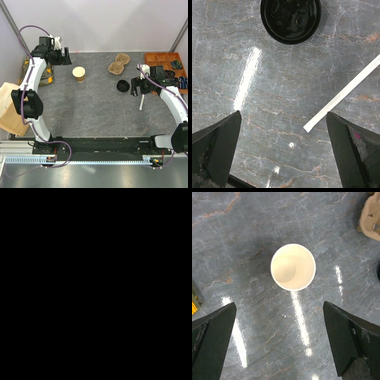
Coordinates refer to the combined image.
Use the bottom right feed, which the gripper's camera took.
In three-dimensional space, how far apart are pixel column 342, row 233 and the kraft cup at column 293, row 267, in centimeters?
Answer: 16.7 cm
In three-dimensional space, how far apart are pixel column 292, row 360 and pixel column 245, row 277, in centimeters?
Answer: 24.7 cm
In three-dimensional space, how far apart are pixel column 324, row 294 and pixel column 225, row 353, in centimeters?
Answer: 33.1 cm
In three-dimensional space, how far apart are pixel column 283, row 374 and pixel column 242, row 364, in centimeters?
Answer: 11.0 cm
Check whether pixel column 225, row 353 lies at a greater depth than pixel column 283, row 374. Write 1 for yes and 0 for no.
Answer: 0
